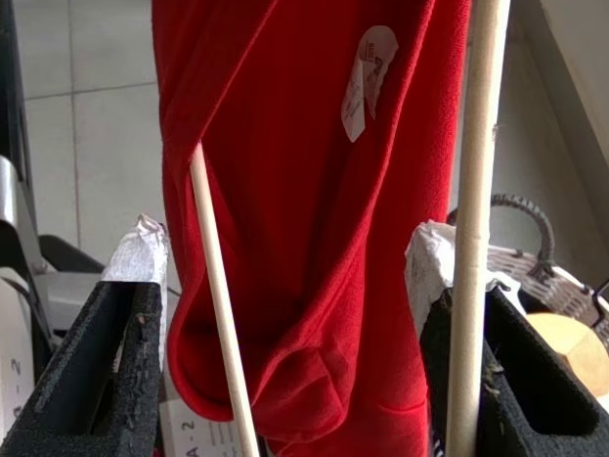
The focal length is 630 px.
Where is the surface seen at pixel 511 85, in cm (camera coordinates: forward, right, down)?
(121.7, 37.7, -26.3)

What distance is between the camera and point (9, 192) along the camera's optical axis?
422 millimetres

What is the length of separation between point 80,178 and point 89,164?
31mm

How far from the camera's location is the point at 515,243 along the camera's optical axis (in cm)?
107.0

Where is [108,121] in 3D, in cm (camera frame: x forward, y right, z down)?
(113.5, -36.1, -19.7)

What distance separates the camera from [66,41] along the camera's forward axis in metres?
1.208

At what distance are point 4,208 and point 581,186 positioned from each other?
98.6 cm

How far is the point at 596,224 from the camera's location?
3.604 ft

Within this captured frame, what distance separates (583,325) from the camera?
0.654m

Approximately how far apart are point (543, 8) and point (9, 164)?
1.042 meters

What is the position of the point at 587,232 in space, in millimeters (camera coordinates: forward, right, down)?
(1092, 464, 8)

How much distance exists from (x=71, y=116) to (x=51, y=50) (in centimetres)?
16.6

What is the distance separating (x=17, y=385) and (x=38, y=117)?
2.890ft

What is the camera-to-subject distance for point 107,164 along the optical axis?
1.095 metres

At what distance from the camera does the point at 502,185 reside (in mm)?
1119

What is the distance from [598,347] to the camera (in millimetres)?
642

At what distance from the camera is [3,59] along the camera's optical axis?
473 mm
